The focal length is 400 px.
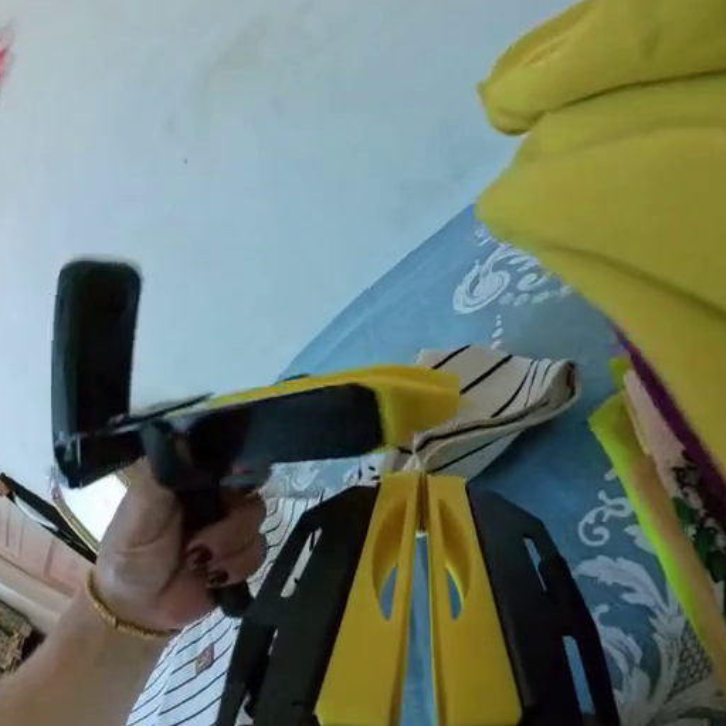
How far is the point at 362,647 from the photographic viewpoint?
0.06 m

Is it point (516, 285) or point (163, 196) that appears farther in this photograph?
point (163, 196)

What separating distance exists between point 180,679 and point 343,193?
93.9cm

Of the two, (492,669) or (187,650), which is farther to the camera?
(187,650)

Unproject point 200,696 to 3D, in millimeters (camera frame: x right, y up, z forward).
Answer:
(-219, -379, 345)

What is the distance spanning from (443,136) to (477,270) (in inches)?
17.25

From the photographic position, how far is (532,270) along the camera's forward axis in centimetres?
43.8

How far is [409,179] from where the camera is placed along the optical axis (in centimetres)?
84.7

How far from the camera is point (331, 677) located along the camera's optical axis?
0.174ft

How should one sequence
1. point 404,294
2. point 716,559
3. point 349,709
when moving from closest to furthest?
point 349,709 < point 716,559 < point 404,294

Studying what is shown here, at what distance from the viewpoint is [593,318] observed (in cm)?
30.4

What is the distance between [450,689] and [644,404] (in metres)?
0.18

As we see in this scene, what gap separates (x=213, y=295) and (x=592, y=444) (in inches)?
36.64

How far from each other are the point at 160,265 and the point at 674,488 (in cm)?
106.7

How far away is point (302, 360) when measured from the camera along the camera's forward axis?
0.91 metres

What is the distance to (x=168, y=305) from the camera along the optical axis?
3.210ft

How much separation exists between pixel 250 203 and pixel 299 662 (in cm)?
95.4

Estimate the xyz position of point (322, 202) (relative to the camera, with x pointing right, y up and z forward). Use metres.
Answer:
(-0.093, 0.358, 0.875)

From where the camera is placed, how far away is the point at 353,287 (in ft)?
3.11

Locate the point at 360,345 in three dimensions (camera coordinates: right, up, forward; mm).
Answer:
(-4, 31, 683)

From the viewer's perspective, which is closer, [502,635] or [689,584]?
[502,635]

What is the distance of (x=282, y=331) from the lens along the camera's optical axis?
1.00 meters

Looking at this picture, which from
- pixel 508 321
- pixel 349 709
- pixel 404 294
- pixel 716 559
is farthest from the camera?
pixel 404 294
